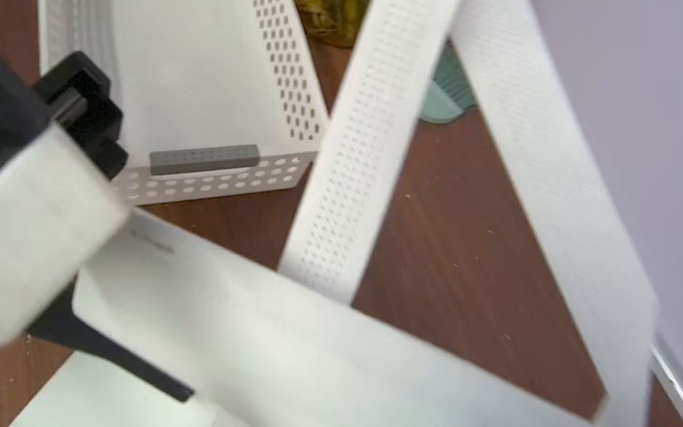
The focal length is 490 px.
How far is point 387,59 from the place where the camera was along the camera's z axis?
14.8 centimetres

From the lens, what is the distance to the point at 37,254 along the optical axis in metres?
0.080

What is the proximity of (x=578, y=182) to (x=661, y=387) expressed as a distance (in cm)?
46.1

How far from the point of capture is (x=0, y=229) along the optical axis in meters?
0.075

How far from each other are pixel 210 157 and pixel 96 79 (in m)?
0.228

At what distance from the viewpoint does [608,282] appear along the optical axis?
0.560ft

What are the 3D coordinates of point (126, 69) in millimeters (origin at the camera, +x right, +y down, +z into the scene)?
(-223, -140, 476)

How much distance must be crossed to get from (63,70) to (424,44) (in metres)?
0.120

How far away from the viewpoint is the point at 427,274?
497 millimetres

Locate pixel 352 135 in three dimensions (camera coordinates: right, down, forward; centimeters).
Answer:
(0.3, -2.2, 14.9)

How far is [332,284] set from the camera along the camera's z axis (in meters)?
0.150

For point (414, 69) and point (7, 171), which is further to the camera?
point (414, 69)

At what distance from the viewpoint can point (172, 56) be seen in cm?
50.6

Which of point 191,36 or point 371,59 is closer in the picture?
point 371,59

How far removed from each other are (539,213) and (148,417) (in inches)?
6.30

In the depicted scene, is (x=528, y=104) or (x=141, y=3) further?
(x=141, y=3)

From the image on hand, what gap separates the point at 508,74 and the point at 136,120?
0.385 m

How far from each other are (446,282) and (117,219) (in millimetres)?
438

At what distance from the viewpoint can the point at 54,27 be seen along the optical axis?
15.93 inches

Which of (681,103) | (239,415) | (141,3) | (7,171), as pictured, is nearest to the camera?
(7,171)

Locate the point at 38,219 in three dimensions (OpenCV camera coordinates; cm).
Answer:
(-5.3, 0.1, 7.9)

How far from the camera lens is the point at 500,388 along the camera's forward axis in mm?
131

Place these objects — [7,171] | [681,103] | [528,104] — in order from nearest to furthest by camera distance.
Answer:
[7,171], [528,104], [681,103]
